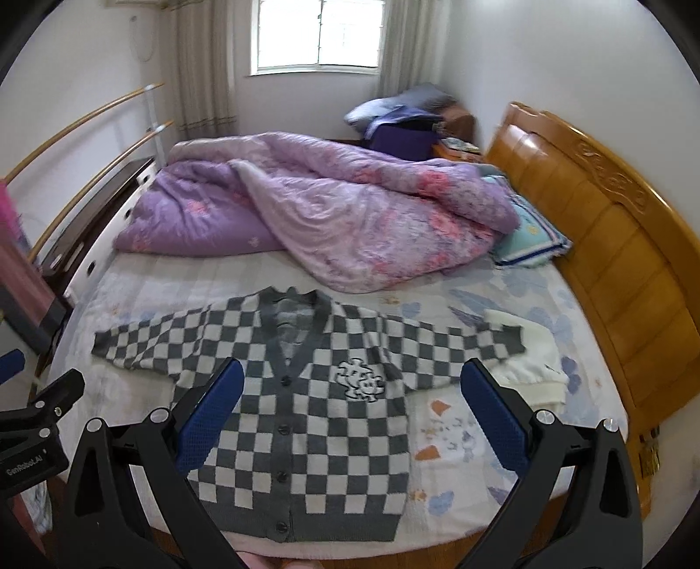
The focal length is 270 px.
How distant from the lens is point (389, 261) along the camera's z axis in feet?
2.654

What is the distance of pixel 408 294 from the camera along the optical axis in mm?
844

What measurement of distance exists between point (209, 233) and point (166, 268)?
212 mm

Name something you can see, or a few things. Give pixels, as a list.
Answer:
- headboard (613,245)

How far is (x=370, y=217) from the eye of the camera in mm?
882

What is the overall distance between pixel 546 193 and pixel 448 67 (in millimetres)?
2131

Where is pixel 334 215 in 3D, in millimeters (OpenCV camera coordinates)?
(-48, -229, 878)

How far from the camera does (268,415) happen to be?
0.543 metres

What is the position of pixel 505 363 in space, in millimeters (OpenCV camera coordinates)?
(434, 218, 633)

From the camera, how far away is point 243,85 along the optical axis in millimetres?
2232

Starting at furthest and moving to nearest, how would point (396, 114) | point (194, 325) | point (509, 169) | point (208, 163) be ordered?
point (396, 114), point (509, 169), point (208, 163), point (194, 325)

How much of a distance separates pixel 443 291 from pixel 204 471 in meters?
0.864

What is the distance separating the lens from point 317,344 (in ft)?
2.266

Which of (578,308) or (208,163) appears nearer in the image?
(578,308)

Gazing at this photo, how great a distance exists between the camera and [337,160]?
1080 millimetres

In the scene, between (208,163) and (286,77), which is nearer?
(208,163)

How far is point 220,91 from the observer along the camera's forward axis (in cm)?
216.9

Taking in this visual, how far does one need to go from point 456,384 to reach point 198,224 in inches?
39.32
